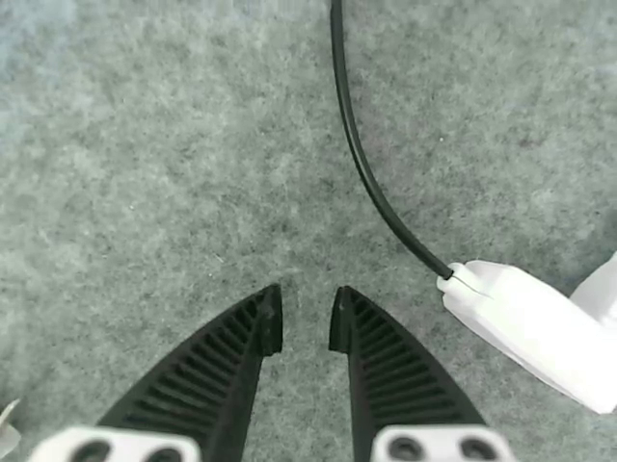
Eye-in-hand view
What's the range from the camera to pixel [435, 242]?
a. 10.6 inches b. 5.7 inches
b
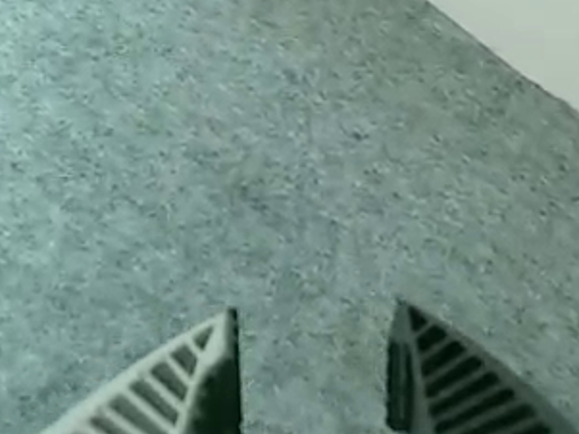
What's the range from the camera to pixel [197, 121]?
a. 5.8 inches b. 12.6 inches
b
